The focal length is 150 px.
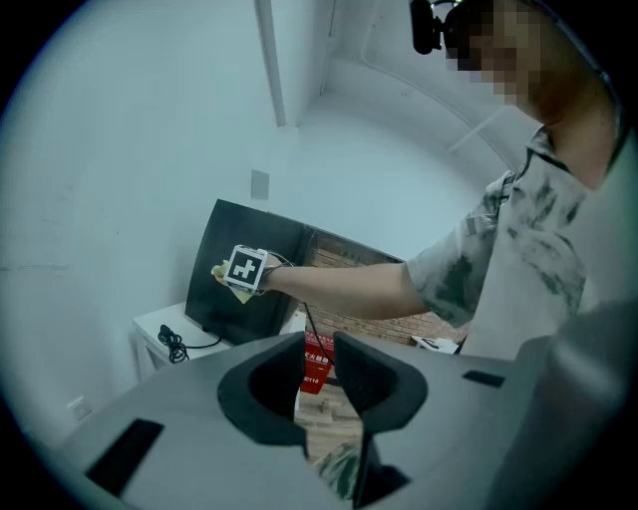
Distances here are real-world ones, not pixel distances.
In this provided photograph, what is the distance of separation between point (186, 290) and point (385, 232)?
1487mm

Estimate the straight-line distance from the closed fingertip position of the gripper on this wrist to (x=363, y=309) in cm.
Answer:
16.5

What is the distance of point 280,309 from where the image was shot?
44.2 cm

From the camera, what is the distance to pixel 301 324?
0.88 m

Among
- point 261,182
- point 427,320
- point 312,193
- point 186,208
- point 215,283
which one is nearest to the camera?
point 215,283

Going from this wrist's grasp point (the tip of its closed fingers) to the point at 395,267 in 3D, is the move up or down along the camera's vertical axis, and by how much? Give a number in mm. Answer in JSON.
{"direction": "up", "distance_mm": 33}

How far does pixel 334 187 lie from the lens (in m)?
1.22

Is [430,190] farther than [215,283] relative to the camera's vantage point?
Yes

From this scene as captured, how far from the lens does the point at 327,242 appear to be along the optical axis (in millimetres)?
1363

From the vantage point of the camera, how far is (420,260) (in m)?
0.24

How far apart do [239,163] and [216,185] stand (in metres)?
0.24

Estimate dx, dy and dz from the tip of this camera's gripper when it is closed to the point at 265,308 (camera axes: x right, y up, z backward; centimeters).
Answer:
(-17.7, -10.9, -33.1)

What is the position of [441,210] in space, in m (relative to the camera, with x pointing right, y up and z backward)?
(1.280, 0.483, -1.299)

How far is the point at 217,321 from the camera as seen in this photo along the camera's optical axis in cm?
44.5

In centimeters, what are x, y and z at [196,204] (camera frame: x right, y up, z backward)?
(-60.8, 25.7, -60.2)

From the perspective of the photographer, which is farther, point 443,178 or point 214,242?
point 443,178

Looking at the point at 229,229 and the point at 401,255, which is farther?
the point at 401,255

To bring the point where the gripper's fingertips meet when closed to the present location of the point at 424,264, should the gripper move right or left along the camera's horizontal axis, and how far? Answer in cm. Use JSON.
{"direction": "right", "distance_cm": 17.4}

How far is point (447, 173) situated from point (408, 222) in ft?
3.14

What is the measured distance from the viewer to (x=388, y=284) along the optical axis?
0.24m

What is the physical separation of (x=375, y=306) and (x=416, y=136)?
2.11 meters

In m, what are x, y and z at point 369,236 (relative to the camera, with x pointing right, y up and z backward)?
(0.421, 0.168, -1.233)

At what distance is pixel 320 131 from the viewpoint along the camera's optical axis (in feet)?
4.04

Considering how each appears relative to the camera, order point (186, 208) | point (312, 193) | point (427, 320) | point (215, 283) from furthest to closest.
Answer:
point (427, 320)
point (312, 193)
point (186, 208)
point (215, 283)

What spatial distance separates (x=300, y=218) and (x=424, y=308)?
1.09 metres

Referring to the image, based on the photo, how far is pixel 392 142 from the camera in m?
1.28

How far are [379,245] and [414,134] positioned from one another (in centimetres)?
146.9
